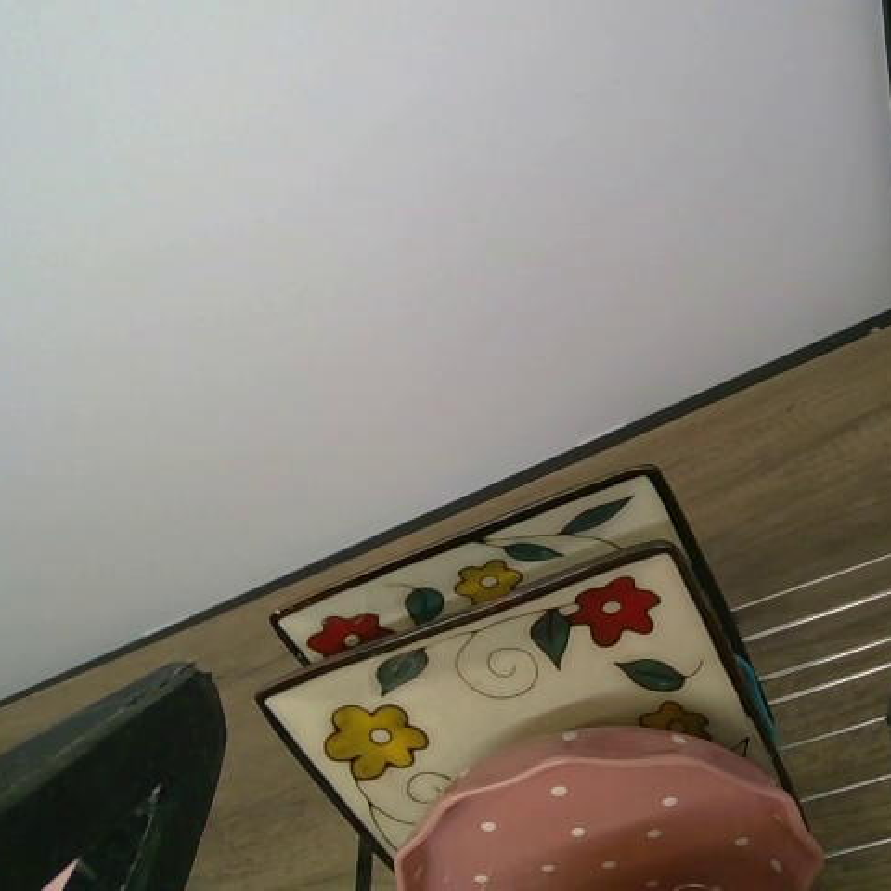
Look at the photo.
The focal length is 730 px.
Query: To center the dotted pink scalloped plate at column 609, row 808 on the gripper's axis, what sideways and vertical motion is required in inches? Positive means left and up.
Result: -1.0, -8.2
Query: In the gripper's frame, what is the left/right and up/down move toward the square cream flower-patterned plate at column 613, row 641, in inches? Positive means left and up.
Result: -1.1, -5.6
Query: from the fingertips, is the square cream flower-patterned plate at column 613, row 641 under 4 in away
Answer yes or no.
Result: no
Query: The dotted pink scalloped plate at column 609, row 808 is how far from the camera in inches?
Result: 12.5
